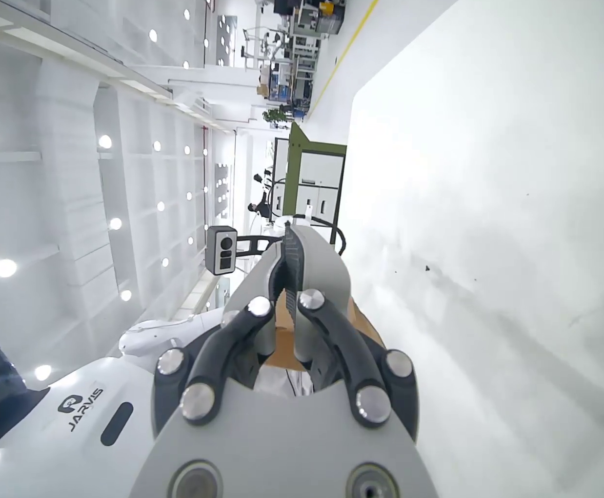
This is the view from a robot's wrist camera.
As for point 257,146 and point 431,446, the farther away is point 257,146.
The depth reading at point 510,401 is 187 millimeters.
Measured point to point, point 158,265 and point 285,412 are 6355 millimeters apart.
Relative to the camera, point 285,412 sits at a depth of 57 millimeters.
